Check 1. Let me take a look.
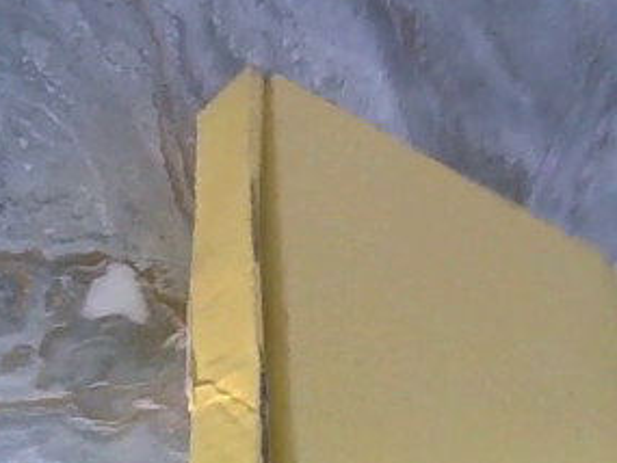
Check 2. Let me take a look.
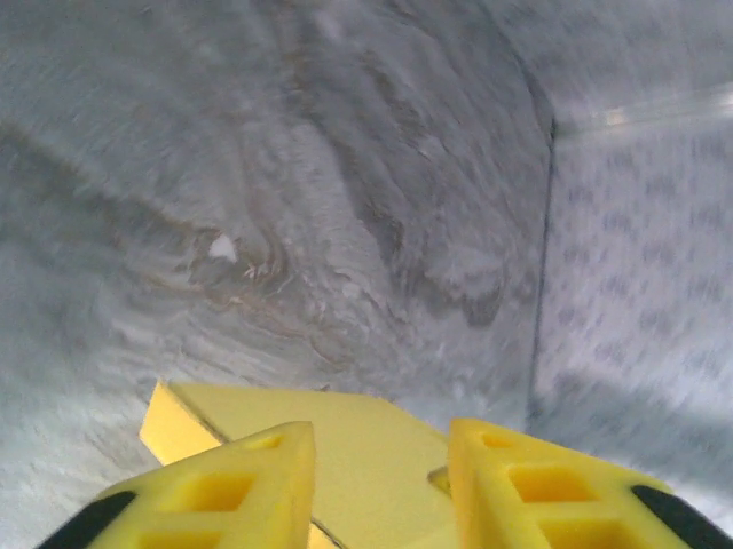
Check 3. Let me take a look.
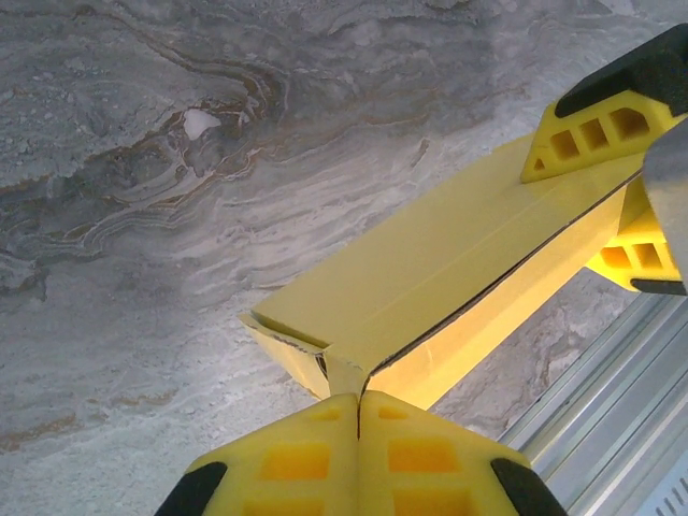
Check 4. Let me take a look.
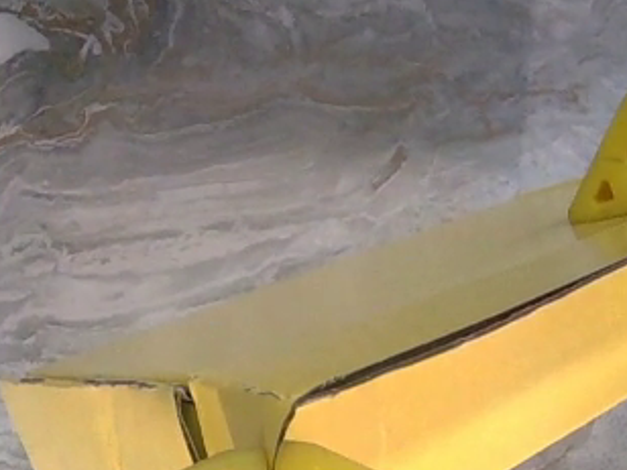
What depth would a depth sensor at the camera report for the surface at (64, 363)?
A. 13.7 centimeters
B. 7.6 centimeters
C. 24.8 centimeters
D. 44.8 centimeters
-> C. 24.8 centimeters
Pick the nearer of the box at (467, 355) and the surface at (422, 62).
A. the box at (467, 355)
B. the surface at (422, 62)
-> A. the box at (467, 355)
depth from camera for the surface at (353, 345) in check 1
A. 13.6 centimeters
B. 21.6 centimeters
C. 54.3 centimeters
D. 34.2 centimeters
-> B. 21.6 centimeters
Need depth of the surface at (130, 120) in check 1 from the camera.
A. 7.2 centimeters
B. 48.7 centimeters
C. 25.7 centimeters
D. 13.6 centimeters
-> C. 25.7 centimeters
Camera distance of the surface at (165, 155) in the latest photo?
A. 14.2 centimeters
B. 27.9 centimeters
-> B. 27.9 centimeters
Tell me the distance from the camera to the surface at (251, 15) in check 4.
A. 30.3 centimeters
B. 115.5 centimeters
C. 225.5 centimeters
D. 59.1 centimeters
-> A. 30.3 centimeters
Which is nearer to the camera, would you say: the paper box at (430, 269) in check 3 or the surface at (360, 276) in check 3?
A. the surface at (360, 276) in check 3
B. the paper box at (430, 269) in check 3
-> B. the paper box at (430, 269) in check 3
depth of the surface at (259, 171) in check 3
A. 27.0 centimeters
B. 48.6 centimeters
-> A. 27.0 centimeters
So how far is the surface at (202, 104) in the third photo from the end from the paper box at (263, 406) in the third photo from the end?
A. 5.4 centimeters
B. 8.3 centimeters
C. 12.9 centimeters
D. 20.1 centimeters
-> D. 20.1 centimeters
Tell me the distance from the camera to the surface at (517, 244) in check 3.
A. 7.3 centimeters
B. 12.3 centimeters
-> B. 12.3 centimeters
